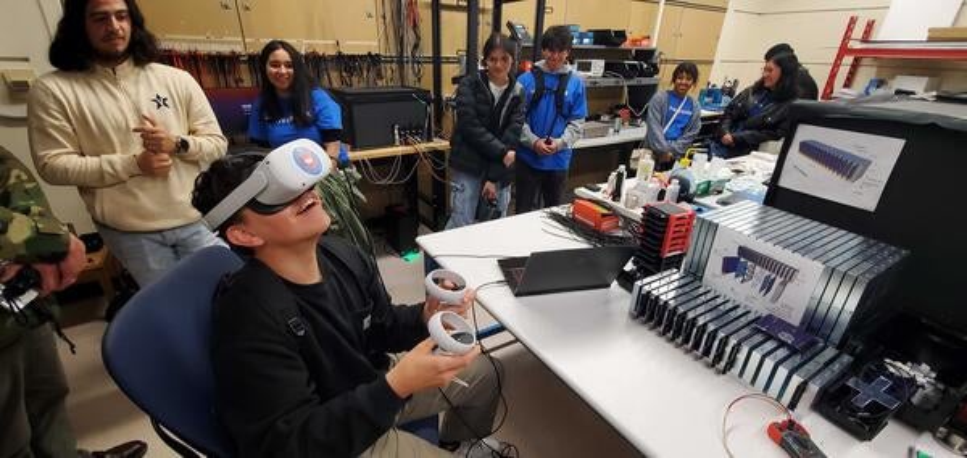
Estimate how far from the lens the paper on desk at 761,274 is.
[A] 0.59 m
[B] 1.08 m
[C] 0.32 m
[D] 1.96 m
Answer:
[B] 1.08 m
quick q: the black equipment box at 382,115 farther from cam than the laptop at 564,270?
[A] Yes
[B] No
Answer:
[A] Yes
I'm trying to tell which is farther from the camera, the spot at 18,303 or the spot at 361,108.
[A] the spot at 361,108
[B] the spot at 18,303
Answer:
[A] the spot at 361,108
Looking at this photo, what's the depth of the spot at 801,118?
[A] 1.21 m
[B] 0.80 m
Answer:
[A] 1.21 m
Can you estimate how far the paper on desk at 761,274 is from the laptop at 564,270?
[A] 2.15 m
[B] 0.74 m
[C] 0.44 m
[D] 1.26 m
Answer:
[C] 0.44 m
Depth estimate for the spot at 190,110, please.
[A] 1.62 m
[B] 2.51 m
Answer:
[A] 1.62 m
